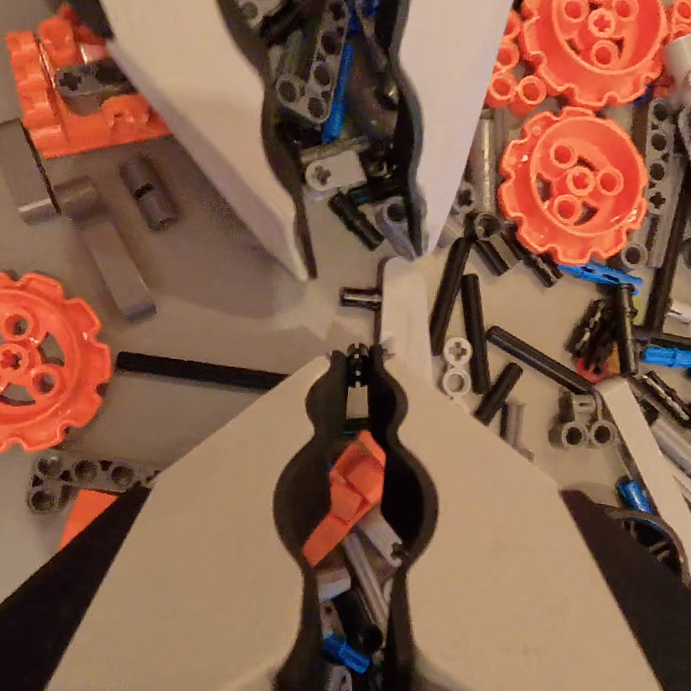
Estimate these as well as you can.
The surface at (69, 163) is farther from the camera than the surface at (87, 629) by 100 mm.
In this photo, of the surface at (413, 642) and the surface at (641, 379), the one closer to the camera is the surface at (413, 642).
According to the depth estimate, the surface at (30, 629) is 71 mm from the camera.
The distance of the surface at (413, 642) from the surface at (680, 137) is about 172 mm.
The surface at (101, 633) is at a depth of 70 mm.
